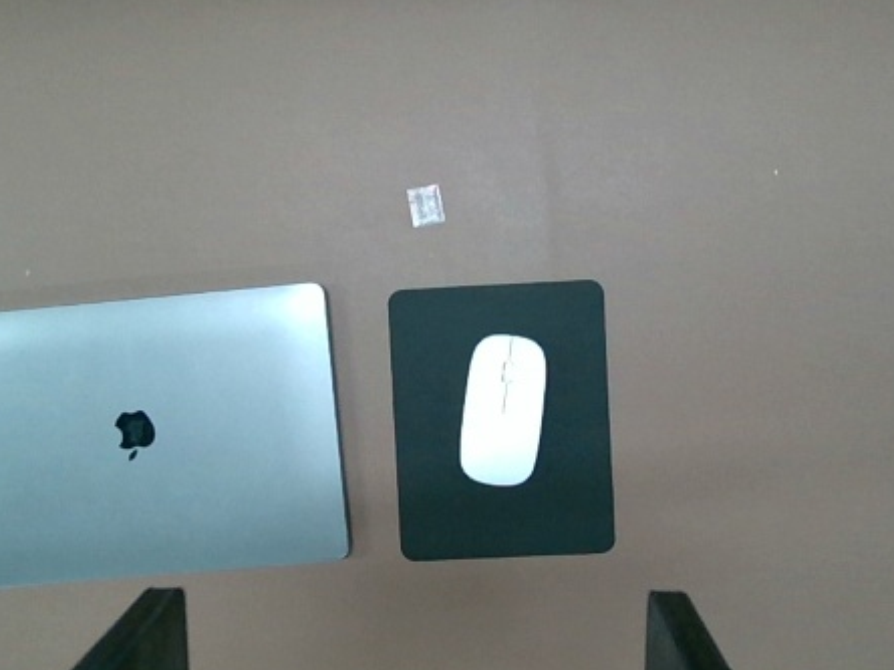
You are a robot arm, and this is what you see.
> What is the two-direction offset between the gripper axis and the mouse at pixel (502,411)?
Right 35 mm, down 45 mm
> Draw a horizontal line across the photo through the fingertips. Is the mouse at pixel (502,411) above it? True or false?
True
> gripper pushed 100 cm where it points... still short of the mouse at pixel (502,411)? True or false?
False
